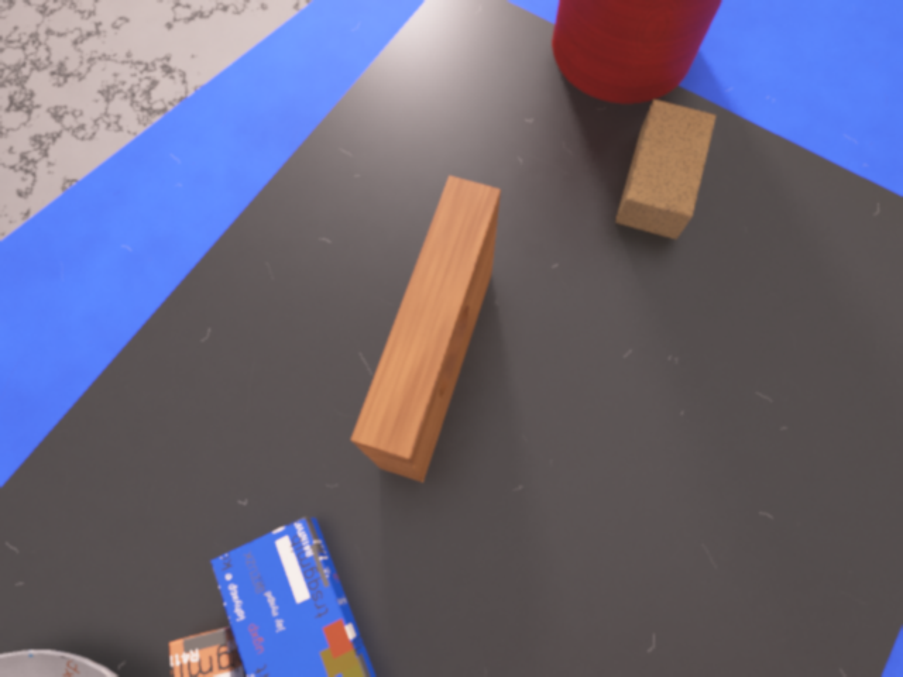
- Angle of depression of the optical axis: 71°
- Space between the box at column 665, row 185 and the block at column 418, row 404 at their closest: 8.3 cm
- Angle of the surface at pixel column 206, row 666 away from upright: 90°
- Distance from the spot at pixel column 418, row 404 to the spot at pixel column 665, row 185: 20.5 cm
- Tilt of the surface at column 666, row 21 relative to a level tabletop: 90°
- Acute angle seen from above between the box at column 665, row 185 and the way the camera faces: 21°
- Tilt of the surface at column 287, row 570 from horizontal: 0°
